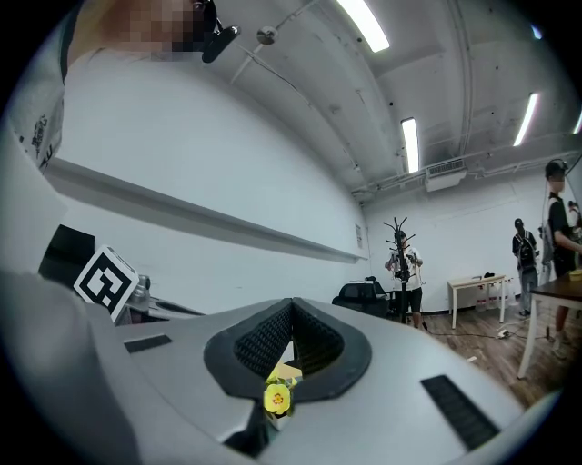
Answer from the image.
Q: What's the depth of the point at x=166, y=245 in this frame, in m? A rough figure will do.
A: Roughly 0.71 m
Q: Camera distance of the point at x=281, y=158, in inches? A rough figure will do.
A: Roughly 59 in
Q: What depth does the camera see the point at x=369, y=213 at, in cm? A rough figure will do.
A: Roughly 366 cm
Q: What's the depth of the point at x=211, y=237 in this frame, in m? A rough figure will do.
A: Roughly 0.94 m
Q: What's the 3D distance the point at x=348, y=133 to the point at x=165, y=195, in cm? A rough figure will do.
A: Roughly 267 cm
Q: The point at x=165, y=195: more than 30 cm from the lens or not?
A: Yep
